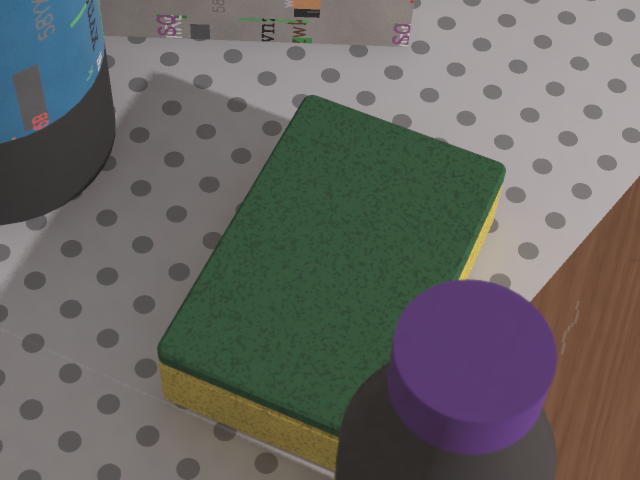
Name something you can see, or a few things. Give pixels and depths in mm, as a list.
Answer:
- sponge (323, 273): 375 mm

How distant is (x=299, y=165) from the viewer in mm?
396

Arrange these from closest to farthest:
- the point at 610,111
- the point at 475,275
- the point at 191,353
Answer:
the point at 191,353
the point at 475,275
the point at 610,111

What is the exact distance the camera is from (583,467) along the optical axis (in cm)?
37.5

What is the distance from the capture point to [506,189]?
0.430 m

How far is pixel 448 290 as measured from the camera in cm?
24.6

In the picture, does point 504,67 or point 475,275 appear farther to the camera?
point 504,67

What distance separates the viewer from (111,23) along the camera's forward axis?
1.491 feet

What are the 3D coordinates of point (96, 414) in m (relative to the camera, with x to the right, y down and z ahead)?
(-0.064, 0.050, 0.378)

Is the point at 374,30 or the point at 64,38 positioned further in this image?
the point at 374,30

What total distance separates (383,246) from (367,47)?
107 millimetres

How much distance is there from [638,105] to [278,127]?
12.4 centimetres

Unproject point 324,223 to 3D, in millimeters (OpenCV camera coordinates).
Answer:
(1, -5, 385)

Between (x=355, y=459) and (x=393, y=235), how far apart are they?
0.418 ft

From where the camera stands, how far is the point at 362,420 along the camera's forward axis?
264mm

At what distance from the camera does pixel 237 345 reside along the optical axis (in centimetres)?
36.0

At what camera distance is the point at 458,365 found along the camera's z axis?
0.238 m
